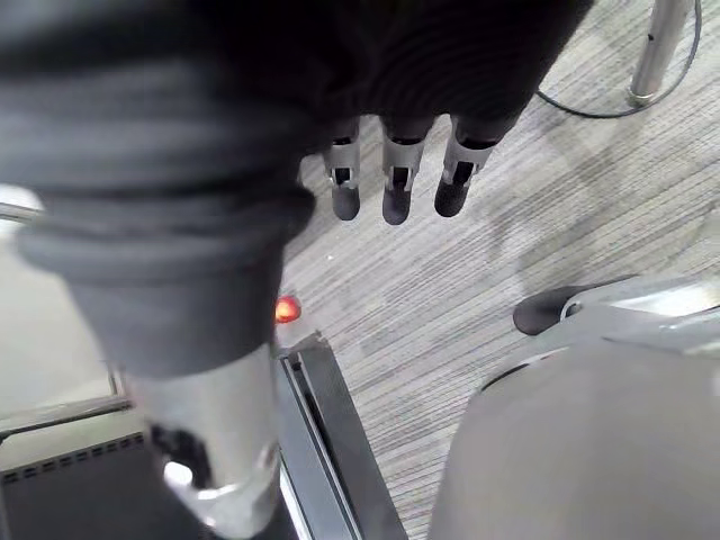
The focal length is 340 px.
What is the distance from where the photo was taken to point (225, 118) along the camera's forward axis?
0.155 feet

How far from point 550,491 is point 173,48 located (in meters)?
0.123

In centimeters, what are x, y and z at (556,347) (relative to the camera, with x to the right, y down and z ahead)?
(9.6, 3.1, 16.1)

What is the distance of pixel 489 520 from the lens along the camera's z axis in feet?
0.317

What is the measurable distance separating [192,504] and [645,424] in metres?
0.119

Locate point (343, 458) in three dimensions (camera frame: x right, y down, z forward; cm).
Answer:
(-1.3, 30.1, 58.0)

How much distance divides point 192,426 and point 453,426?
61.8cm

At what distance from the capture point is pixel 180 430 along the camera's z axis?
7.2 centimetres

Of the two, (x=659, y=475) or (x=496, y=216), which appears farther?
(x=496, y=216)

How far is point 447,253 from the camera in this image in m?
0.614

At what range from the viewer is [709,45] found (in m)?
0.462

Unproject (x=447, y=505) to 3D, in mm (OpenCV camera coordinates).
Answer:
(31, 74, 112)

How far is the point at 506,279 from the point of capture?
570 mm

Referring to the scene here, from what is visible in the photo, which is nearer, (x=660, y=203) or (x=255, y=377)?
(x=255, y=377)

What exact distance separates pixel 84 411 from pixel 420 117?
2.478 ft

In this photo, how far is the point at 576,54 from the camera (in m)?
0.530

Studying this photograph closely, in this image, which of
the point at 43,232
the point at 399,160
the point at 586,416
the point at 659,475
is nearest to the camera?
the point at 43,232

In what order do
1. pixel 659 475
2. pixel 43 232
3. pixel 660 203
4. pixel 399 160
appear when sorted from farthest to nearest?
pixel 660 203 > pixel 399 160 > pixel 659 475 > pixel 43 232

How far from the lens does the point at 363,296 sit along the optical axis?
2.248 ft

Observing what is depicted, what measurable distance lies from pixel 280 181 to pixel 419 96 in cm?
4.2

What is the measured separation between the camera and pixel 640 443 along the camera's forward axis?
8.7cm

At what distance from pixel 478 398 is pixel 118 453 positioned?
0.692 metres

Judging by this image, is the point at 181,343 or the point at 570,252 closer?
the point at 181,343
